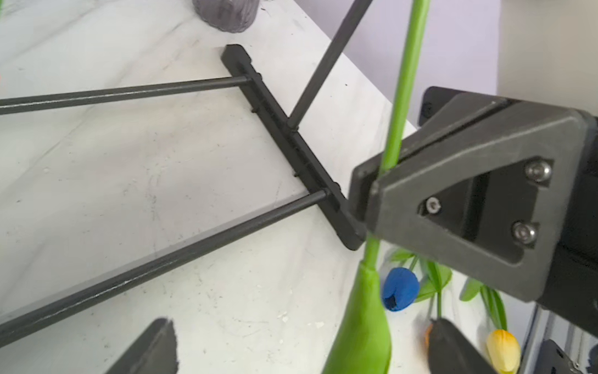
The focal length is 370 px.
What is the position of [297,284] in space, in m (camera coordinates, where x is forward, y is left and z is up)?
(0.387, 0.001, -0.088)

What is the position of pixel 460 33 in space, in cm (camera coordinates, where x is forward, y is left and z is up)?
(61.1, -28.3, 25.2)

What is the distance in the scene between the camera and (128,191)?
358 millimetres

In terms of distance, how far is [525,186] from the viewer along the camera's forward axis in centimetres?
12.8

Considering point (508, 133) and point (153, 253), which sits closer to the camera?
point (508, 133)

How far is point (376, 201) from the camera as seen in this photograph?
0.354 feet

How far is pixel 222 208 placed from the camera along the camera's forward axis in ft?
1.292

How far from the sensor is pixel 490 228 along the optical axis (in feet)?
0.461

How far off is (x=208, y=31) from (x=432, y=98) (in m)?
0.464

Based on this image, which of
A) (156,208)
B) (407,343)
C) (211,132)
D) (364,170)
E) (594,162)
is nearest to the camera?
(364,170)

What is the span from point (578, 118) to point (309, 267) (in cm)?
31.1

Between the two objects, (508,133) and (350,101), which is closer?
(508,133)

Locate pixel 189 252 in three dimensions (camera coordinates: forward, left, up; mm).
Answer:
(341, 96, -52)

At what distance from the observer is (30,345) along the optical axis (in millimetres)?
271

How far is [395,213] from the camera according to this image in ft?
0.362

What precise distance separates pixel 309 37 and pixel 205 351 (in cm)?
53.7

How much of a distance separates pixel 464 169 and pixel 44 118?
15.31 inches

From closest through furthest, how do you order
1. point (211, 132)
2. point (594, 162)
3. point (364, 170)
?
point (364, 170) < point (594, 162) < point (211, 132)

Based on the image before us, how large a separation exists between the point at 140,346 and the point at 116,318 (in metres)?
0.246

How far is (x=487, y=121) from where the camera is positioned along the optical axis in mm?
128

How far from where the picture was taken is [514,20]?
14.6cm

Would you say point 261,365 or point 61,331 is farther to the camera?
point 261,365

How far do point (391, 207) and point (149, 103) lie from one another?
15.22 inches
